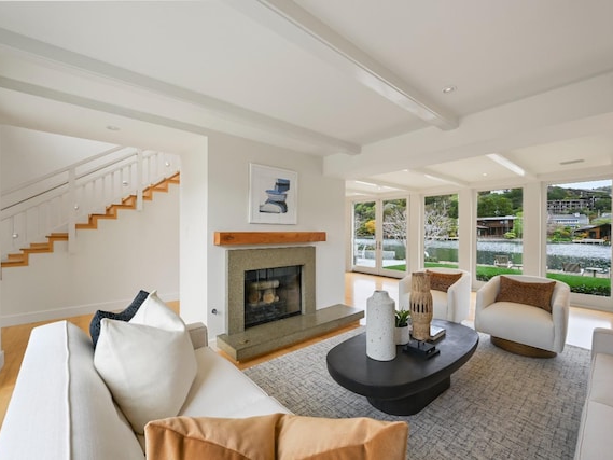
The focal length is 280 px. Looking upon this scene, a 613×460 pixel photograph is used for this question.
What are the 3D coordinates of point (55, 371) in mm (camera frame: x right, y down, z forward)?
(-913, 516, 1088)

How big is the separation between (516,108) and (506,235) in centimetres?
400

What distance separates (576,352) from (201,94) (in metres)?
4.35

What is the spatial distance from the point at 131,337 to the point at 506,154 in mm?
4452

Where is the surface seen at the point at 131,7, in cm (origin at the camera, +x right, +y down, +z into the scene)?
(-88, -113, 149)

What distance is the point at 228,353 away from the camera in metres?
2.90

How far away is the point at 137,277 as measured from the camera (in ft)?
15.6

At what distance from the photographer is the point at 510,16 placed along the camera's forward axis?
56.9 inches

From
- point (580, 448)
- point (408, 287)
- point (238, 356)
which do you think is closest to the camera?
point (580, 448)

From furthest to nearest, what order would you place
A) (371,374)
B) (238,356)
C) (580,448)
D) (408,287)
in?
(408,287), (238,356), (371,374), (580,448)

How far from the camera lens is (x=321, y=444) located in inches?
23.5

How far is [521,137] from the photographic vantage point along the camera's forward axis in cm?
244

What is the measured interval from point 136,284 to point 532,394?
5215 millimetres

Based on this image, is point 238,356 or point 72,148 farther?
point 72,148

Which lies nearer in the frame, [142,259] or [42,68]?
[42,68]

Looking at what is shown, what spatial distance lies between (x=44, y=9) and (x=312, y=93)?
63.4 inches

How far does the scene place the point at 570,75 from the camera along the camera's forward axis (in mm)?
1948

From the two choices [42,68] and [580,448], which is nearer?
[580,448]

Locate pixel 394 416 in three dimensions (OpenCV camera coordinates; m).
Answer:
(0.62, 1.30, 1.95)

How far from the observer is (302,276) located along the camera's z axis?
13.0 ft

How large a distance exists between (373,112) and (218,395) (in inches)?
100

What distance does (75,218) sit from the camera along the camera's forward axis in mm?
4378

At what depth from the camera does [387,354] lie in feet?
6.30
